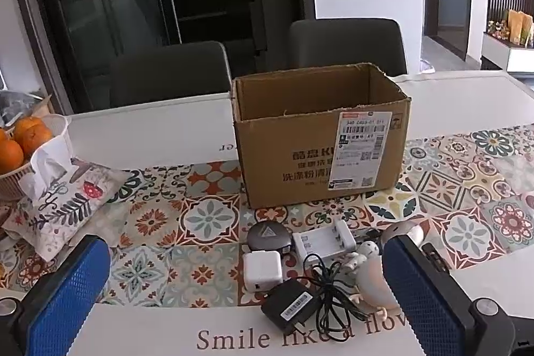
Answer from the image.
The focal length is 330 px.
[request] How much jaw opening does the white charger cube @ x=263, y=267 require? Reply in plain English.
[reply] The white charger cube @ x=263, y=267 has a width of 4.5 cm.
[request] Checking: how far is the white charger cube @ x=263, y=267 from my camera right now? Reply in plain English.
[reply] Relative to the camera, the white charger cube @ x=263, y=267 sits at a depth of 37.6 cm.
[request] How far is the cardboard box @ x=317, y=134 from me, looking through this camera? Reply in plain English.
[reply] The range from the camera to the cardboard box @ x=317, y=134 is 42.2 cm.
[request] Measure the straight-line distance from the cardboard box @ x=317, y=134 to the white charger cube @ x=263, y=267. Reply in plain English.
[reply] The straight-line distance between the cardboard box @ x=317, y=134 and the white charger cube @ x=263, y=267 is 18.1 cm.
